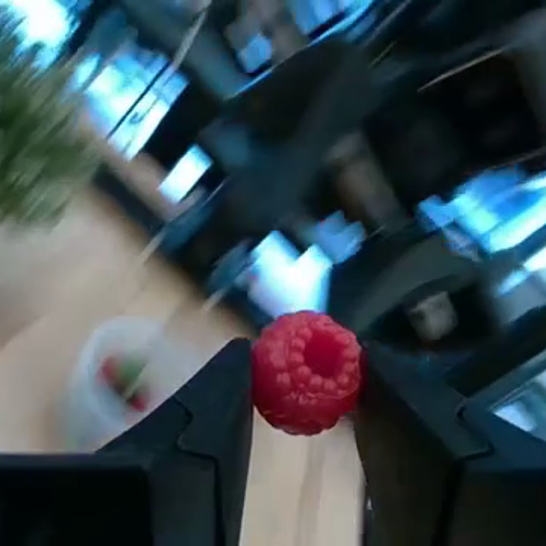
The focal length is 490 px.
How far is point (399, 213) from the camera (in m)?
0.225
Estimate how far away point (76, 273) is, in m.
0.531
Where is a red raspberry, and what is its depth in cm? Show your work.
Position in the image: (305, 370)
Endpoints: (306, 311), (306, 436)
Size in the image = 436 − 311 = 125 px
True size ≈ 2.6 cm
Distance = focal length × true size / size in the image = 490 × 2.6 / 125 = 10.2 cm
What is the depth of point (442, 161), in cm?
21.9
